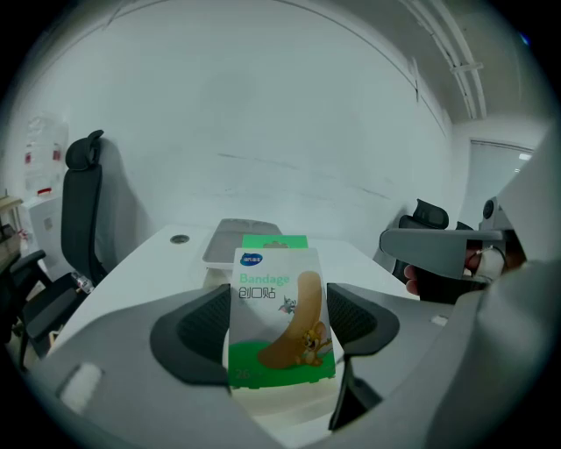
How far is the surface at (318, 102) to the surface at (328, 114)?

2.8 in

How far is the surface at (202, 166) to the surface at (177, 233)?

10.7 in

How far is the surface at (242, 288) to the surface at (392, 213)?

43.4 in

What's the depth to the surface at (328, 114)?

19.1 in

Depth reading at the surface at (261, 252)?

4.0 in

Give me the range from the camera to the surface at (242, 288).

3.4 in

Say whether the surface at (392, 213) sits closer to the lens than the surface at (177, 233) does.

no

what is distance of the surface at (202, 166) to the camera

17.5 in

